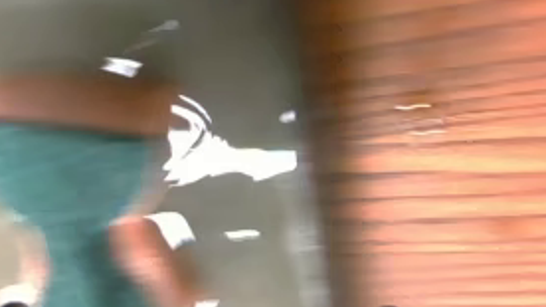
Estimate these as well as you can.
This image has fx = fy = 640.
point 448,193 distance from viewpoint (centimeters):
19
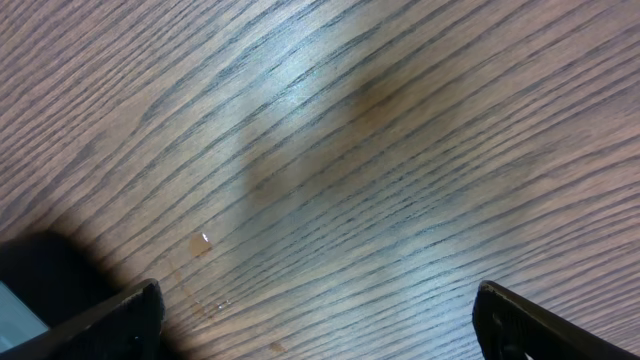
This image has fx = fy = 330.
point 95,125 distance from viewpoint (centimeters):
16
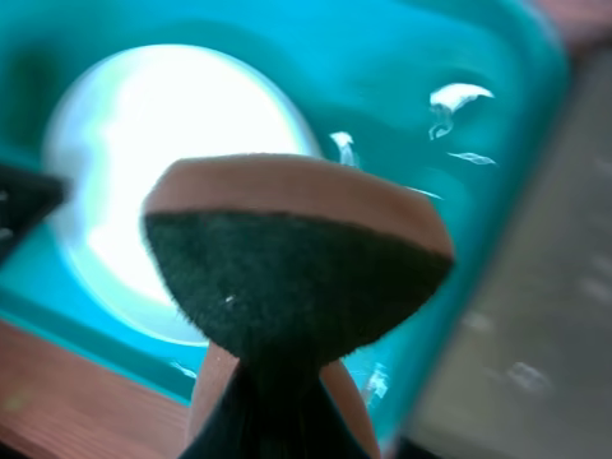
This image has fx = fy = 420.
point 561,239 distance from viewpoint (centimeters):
23
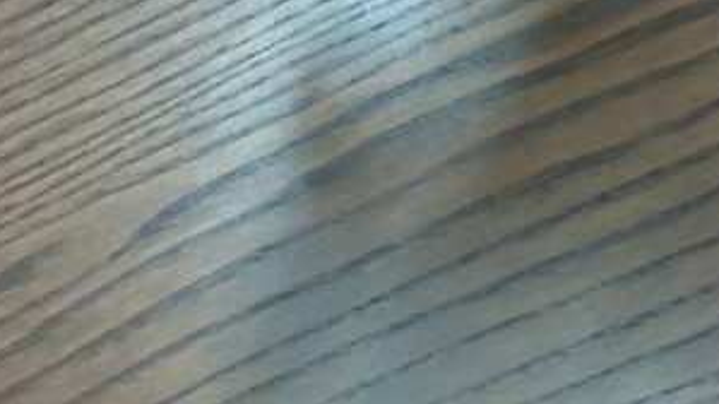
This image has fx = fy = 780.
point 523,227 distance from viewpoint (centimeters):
18
